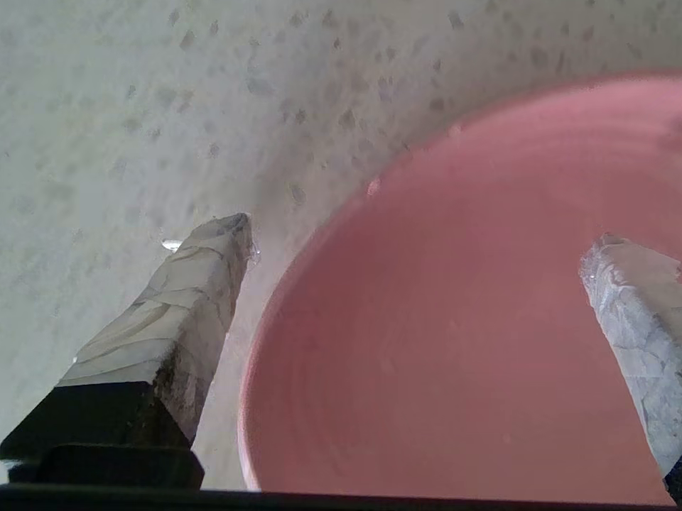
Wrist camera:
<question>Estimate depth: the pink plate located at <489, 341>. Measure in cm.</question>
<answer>15.6 cm</answer>
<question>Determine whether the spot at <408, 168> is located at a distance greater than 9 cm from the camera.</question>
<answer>yes</answer>
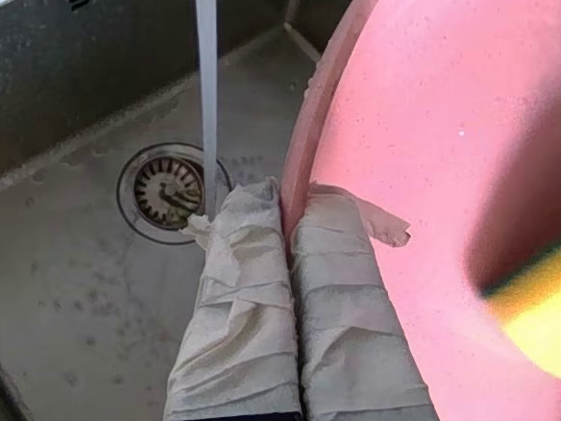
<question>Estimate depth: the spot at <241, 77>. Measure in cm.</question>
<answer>70.2 cm</answer>
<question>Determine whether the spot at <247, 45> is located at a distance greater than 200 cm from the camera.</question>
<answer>no</answer>
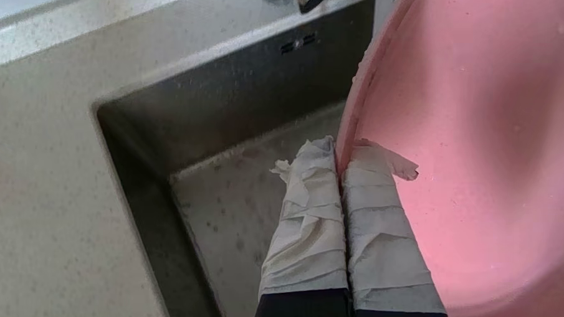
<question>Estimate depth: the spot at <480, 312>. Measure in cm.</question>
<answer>17.9 cm</answer>
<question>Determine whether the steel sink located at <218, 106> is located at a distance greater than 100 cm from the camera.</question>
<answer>no</answer>
